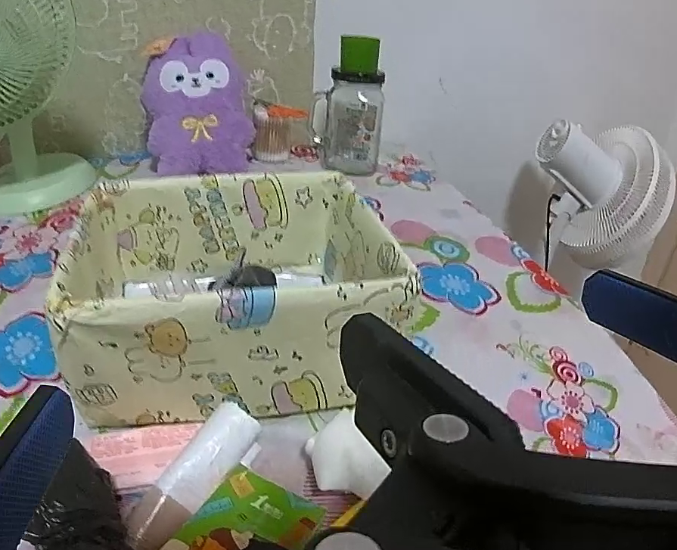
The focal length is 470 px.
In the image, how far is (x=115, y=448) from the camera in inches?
8.97

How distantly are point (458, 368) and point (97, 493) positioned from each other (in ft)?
0.820

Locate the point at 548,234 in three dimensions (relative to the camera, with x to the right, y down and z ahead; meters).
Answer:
(0.393, -0.070, 0.802)

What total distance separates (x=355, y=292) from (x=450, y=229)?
315mm

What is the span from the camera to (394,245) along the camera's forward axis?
0.272m

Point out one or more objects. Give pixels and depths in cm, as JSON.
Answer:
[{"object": "green packet", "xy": [239, 542], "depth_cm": 18.1}]

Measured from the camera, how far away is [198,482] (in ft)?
0.684

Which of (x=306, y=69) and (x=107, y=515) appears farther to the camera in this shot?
(x=306, y=69)

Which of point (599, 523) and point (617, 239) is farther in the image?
point (617, 239)

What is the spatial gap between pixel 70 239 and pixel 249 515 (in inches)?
7.23

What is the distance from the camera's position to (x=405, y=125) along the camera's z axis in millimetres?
766

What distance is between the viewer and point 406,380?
8.6 cm

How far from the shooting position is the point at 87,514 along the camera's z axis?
0.552ft

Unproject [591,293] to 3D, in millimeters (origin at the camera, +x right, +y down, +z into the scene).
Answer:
(92, 7, 150)

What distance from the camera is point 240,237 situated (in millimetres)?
356

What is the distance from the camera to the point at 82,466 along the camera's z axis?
0.194 meters

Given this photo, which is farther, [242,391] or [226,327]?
[242,391]

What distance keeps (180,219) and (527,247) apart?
2.899ft
